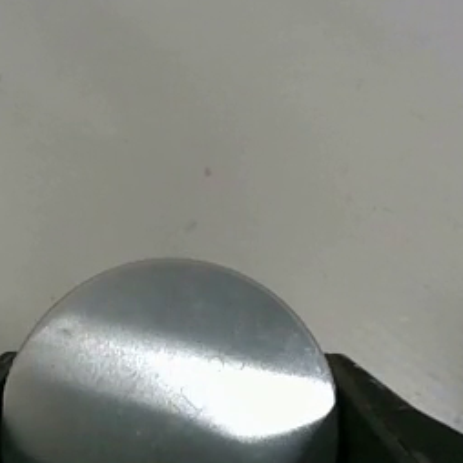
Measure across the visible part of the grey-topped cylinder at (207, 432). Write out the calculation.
Physical size ≈ 5.5 cm
Endpoints: (4, 432), (336, 432)
Apparent size = 336 - 4 = 332 px
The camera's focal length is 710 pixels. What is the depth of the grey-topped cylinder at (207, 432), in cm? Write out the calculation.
Distance = focal length * physical size / apparent size = 710 * 5.5 / 332 = 11.8 cm
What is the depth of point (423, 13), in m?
0.319
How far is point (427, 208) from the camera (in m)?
0.297
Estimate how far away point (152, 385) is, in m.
0.117
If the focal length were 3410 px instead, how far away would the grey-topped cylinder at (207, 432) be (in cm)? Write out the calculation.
Distance = focal length * physical size / apparent size = 3410 * 5.5 / 332 = 56.5 cm
